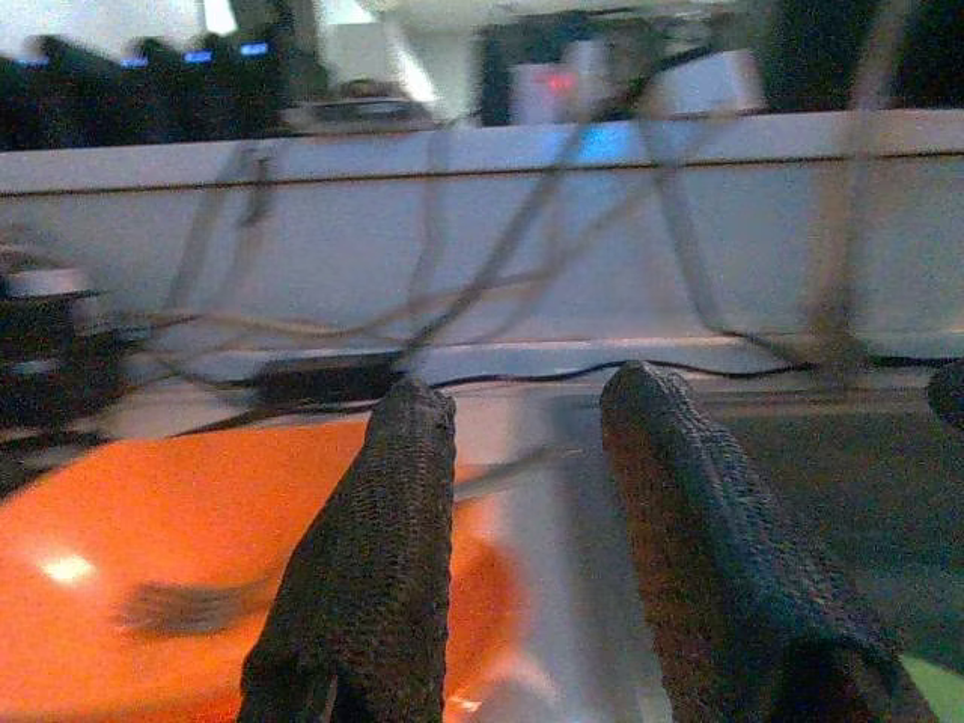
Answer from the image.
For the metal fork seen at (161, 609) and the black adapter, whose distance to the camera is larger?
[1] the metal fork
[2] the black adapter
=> 2
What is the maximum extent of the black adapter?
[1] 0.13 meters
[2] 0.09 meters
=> 1
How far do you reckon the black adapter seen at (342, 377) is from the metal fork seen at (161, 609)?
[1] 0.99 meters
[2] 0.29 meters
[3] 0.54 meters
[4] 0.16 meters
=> 2
